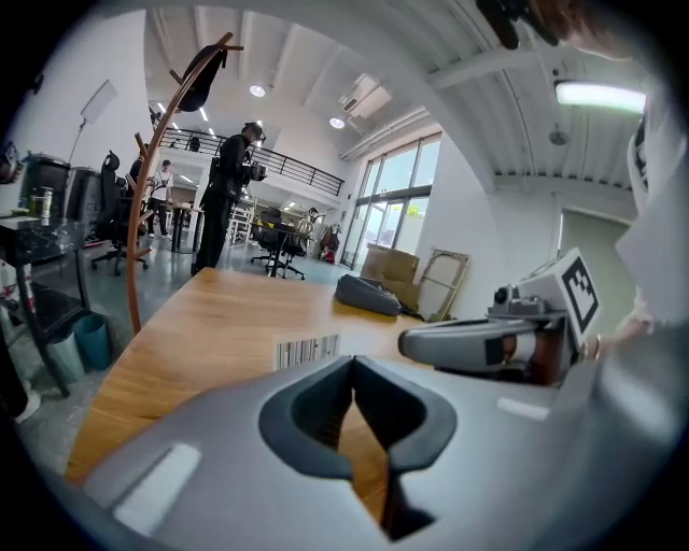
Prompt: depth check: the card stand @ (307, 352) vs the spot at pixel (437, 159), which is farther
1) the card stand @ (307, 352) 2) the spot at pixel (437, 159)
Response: 2)

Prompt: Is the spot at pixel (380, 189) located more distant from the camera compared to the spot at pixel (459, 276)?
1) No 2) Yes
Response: 2)

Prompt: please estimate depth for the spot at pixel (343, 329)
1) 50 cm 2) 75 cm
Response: 1)

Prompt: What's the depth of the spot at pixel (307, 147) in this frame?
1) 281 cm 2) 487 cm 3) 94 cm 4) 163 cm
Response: 2)

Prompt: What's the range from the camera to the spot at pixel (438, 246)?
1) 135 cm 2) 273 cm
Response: 2)

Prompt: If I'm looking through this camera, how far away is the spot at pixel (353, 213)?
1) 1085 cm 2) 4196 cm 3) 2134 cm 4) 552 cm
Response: 4)

